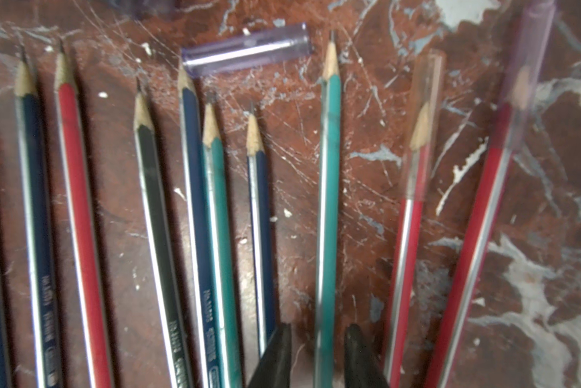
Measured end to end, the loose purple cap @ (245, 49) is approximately 4.7 centimetres.
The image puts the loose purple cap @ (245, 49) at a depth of 9.5 centimetres.
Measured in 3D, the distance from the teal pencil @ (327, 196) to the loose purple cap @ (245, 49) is 5.6 centimetres.
